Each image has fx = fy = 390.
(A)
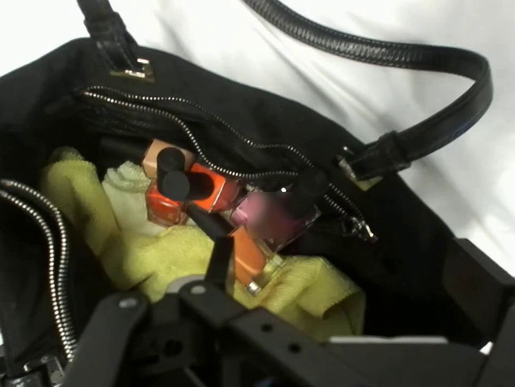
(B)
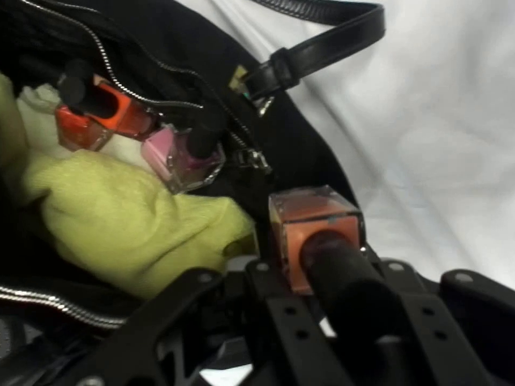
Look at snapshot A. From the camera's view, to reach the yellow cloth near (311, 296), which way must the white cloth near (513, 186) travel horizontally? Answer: left
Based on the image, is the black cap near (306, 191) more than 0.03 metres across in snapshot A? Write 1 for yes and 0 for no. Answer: 0
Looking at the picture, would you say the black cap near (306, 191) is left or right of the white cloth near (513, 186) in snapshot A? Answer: left
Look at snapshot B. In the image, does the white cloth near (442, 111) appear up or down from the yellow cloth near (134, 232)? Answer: up
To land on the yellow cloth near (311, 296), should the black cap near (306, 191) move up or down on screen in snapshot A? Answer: down
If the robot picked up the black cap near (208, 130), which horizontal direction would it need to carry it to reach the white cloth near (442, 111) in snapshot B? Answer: right
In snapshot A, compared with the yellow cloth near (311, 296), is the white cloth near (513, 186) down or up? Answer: up
